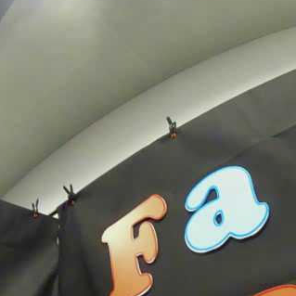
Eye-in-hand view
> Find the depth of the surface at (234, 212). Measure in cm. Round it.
72
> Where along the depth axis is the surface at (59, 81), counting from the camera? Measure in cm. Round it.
229
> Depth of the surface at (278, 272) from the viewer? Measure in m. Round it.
0.54
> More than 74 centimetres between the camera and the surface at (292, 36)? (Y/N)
Y
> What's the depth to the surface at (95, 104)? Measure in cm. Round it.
256
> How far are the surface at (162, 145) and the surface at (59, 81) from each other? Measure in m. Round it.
1.50
